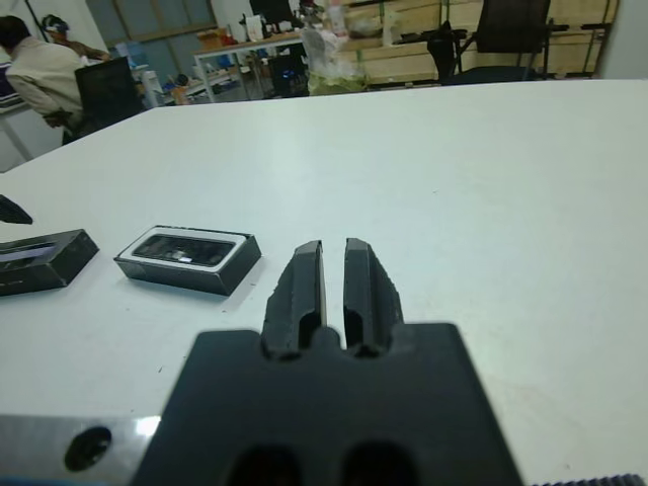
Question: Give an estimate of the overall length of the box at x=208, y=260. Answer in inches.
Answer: 4.3

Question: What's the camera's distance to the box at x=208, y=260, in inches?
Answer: 8.7

